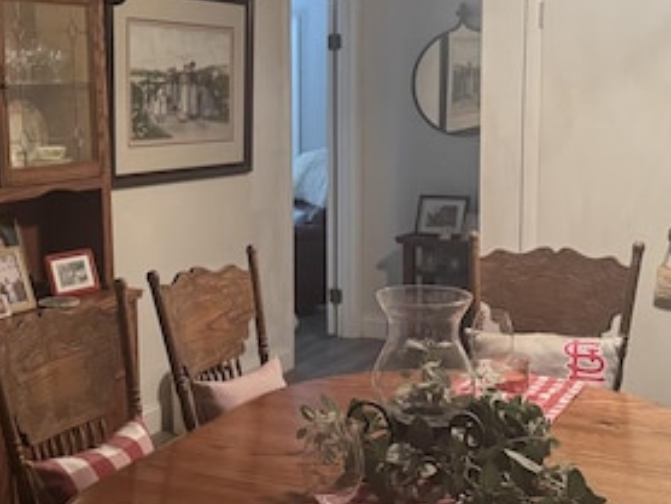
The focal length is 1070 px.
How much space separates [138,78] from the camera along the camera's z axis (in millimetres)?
4166

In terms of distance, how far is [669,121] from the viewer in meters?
3.96

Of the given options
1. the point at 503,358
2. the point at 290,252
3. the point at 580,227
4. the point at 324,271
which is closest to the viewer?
the point at 503,358

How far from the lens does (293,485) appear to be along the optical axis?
1965 mm

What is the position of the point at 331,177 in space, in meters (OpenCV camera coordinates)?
(-0.02, -0.41, 5.89)

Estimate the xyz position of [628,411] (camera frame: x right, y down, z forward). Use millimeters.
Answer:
(649, 354, 2445)

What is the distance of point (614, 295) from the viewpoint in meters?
3.04

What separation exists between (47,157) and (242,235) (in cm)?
170

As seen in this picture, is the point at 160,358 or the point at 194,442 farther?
the point at 160,358

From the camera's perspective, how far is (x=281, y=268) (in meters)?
5.27

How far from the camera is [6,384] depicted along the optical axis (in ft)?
6.72

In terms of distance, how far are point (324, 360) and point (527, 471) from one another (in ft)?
12.4

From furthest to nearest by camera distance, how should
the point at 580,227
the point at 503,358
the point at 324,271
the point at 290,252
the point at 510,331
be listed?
1. the point at 324,271
2. the point at 290,252
3. the point at 580,227
4. the point at 510,331
5. the point at 503,358

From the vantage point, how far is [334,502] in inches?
69.3

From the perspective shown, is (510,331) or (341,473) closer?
(341,473)

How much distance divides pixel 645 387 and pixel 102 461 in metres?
2.63

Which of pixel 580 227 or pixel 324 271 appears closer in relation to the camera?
pixel 580 227

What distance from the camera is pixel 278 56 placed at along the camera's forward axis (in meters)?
5.10

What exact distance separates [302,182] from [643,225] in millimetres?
3165

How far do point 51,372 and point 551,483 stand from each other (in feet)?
3.32

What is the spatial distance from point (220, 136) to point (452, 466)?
3.02 m

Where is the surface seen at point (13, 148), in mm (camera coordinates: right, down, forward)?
(-972, -313, 3146)

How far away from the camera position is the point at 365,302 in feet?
19.8
